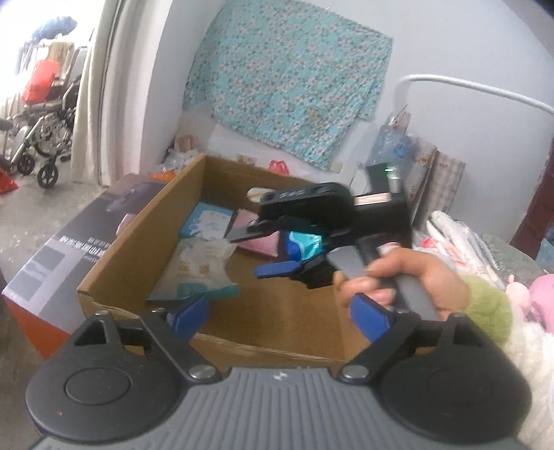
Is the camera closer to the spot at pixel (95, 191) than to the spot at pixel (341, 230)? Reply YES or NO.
NO.
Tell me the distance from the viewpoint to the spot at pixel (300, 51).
Maybe 1.45 m.
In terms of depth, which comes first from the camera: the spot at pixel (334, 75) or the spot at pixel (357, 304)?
The spot at pixel (357, 304) is the nearer one.
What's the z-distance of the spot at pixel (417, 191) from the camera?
Approximately 1.79 m.
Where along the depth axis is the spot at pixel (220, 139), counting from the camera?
Estimated at 1.77 m.
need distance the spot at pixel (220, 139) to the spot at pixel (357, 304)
Straight line: 1.87 m.
